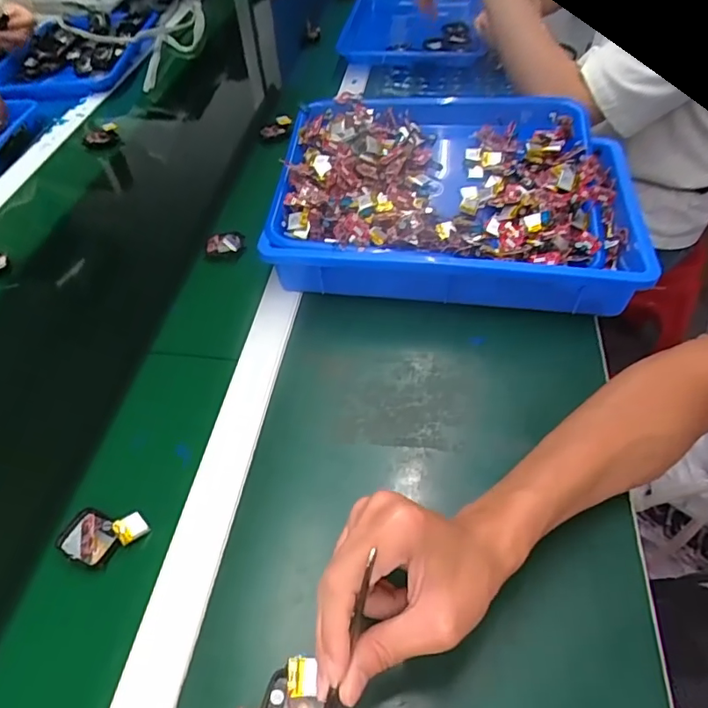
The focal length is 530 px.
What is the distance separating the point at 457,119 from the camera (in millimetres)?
644

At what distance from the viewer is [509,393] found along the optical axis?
466 millimetres

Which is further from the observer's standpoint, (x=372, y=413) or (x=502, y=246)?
(x=502, y=246)

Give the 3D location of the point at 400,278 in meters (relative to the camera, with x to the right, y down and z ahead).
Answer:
(0.046, -0.074, 0.517)

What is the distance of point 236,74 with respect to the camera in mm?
2054

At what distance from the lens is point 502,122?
24.08 inches

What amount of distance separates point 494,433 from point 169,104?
1.159m

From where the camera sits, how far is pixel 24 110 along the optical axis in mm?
838

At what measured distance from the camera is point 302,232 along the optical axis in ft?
1.759

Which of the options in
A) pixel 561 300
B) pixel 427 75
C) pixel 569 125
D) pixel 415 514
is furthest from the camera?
pixel 427 75

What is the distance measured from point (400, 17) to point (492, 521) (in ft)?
3.378

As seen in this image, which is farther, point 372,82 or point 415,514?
point 372,82

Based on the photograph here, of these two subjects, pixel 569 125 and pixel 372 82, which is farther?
pixel 372 82

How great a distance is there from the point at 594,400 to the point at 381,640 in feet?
0.788

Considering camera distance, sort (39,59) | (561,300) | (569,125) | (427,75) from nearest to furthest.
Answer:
(561,300) → (569,125) → (427,75) → (39,59)

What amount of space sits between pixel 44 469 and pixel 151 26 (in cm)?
85.5

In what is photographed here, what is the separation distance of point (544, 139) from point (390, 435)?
38.7 cm

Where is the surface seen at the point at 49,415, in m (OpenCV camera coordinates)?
(-0.420, 0.085, 0.730)

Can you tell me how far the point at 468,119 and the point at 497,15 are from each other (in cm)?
34.3

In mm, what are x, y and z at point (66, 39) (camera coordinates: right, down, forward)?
(-547, -597, 1006)

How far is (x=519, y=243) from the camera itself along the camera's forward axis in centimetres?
51.3

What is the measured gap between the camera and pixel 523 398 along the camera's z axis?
1.510 feet

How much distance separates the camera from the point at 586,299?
1.647 ft
